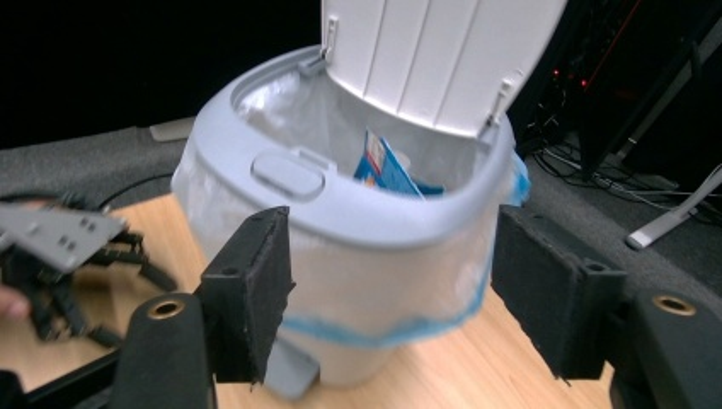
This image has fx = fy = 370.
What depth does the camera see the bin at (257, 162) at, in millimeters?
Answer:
196 mm
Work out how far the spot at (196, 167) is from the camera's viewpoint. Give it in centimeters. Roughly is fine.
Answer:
22 cm
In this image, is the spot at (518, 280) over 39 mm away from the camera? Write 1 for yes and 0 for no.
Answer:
1
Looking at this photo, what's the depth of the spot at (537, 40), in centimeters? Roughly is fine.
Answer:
23 cm
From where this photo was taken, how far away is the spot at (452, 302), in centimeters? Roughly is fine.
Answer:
24 cm
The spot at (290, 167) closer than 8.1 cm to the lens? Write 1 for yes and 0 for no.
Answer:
0
